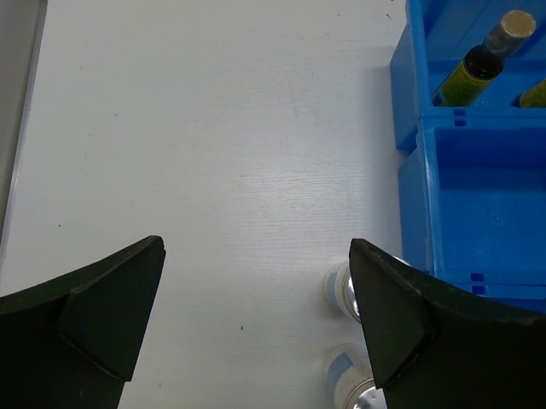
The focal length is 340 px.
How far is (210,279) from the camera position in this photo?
1.315ft

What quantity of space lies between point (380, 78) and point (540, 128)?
0.652 feet

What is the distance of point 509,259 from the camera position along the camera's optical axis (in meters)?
0.384

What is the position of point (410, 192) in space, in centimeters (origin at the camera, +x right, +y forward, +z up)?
(15.8, 36.5, 1.7)

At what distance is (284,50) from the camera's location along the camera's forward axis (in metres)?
0.462

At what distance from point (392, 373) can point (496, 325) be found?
0.054 meters

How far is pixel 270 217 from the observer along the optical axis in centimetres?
41.3

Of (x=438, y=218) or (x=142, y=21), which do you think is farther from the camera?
(x=142, y=21)

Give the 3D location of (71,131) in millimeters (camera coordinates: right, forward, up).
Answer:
(-267, 454, 104)

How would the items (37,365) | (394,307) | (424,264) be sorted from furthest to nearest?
(424,264) → (394,307) → (37,365)

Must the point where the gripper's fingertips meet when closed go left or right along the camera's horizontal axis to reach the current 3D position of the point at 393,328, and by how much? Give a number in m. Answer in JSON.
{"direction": "right", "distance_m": 0.043}

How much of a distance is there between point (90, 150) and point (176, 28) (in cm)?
21.3

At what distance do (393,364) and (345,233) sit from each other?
31.3 cm

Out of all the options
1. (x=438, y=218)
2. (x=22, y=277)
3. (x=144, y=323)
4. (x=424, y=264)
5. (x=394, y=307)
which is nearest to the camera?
(x=394, y=307)

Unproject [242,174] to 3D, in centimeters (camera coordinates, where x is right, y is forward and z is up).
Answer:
(-3.0, 42.7, 4.3)

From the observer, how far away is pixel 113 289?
4.05 inches

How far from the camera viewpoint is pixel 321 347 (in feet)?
1.240

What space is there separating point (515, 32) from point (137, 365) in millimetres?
500

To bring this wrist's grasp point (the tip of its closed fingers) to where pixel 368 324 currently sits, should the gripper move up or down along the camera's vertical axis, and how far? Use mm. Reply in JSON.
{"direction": "down", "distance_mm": 26}

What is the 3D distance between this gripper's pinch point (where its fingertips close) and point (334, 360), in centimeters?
24.2

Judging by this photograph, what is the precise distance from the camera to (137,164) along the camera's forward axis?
43.8 centimetres

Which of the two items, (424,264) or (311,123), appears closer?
(424,264)

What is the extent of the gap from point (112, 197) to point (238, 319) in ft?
0.735

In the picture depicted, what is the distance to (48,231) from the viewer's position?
16.77 inches

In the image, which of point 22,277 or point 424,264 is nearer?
point 424,264

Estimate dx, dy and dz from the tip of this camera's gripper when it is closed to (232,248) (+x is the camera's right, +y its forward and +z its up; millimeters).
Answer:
(-36, 258, -33)

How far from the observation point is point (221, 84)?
45.6 cm
